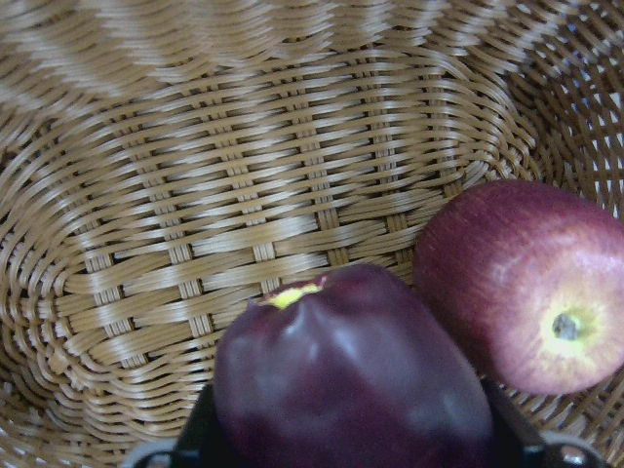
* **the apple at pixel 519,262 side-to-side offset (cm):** right by 6
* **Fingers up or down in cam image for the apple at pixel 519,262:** up
